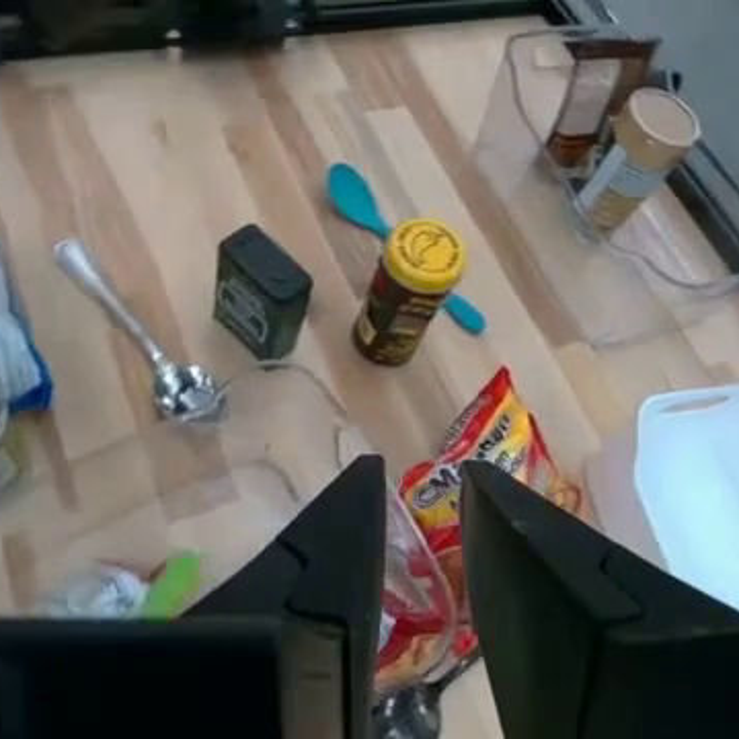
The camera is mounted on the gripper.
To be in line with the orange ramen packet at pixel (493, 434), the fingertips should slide 2.6 inches right.
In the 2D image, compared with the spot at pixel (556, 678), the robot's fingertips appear higher.
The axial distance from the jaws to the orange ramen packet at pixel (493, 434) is 10.6 inches.
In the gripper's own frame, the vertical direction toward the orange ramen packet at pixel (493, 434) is down.
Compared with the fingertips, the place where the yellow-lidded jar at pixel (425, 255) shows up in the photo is higher.
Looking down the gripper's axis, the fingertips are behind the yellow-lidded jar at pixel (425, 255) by 11.8 inches.
